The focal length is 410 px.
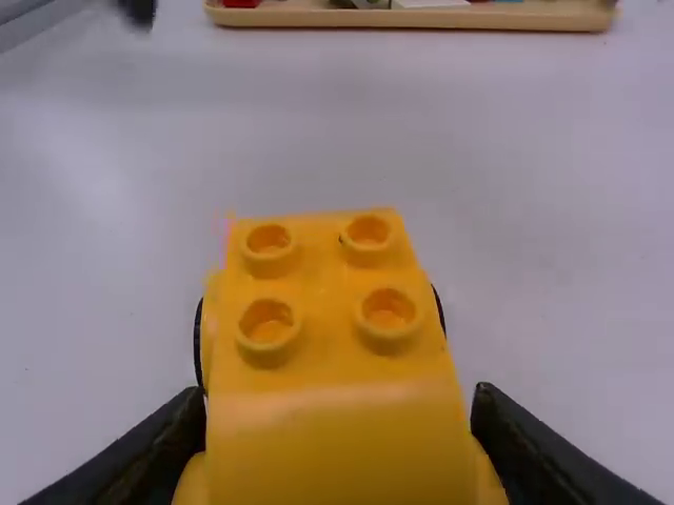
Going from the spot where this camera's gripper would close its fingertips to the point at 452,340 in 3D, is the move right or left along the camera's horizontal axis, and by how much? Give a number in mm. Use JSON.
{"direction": "right", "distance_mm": 35}

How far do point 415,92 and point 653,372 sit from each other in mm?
209

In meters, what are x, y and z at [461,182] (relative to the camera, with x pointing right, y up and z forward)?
(0.057, 0.035, 0.192)

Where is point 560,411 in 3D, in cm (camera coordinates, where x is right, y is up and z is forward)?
(6.0, -4.2, 11.1)

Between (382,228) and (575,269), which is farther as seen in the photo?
(575,269)

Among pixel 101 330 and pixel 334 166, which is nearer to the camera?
pixel 101 330

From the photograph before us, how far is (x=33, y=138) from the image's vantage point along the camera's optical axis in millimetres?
221

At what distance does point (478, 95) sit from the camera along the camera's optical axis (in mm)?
264

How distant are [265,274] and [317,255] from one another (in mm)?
11

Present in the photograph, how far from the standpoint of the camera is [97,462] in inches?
2.42

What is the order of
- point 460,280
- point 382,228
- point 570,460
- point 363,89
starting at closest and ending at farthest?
point 570,460 → point 382,228 → point 460,280 → point 363,89

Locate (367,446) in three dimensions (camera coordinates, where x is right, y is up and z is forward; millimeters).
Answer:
(4, -29, 64)

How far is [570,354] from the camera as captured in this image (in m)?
0.125

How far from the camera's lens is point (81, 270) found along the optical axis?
149mm

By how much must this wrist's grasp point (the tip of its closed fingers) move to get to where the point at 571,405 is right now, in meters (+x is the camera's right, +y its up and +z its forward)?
(0.064, -0.006, 0.018)

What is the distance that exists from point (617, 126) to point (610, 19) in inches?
8.26

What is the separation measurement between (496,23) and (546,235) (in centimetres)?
28.6

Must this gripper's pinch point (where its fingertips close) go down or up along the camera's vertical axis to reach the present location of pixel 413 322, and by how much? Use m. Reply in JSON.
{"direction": "up", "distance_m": 0.024}

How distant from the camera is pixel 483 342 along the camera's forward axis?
0.128 metres

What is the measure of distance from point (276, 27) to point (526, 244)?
0.314m

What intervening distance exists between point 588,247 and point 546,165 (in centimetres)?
6.0

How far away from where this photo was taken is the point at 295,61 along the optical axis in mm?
307

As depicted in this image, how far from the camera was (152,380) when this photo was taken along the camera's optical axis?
0.386ft

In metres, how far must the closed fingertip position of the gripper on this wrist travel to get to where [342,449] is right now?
0.032

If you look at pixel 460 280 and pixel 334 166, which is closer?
pixel 460 280

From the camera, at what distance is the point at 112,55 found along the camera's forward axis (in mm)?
318

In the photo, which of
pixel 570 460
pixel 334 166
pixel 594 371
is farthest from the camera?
pixel 334 166
